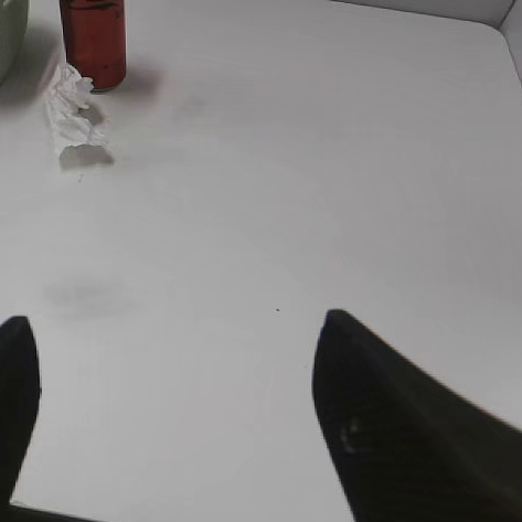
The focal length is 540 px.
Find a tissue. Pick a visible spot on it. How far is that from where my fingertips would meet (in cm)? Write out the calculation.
Where the fingertips would meet: pixel (180, 358), depth ≈ 12.1 cm
Tissue: pixel (68, 91), depth ≈ 46.4 cm
Forward = object depth − fingertip depth = 46.4 − 12.1 = 34.3 cm
Right of the fingertips ≈ -9.8 cm
Down from the fingertips ≈ -15.7 cm
Distance = √(forward² + right² + down²) = √(34.3² + (-9.8)² + (-15.7)²) = 39.0 cm
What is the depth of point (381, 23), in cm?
60.8
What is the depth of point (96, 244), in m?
0.410
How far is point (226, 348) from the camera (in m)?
0.365
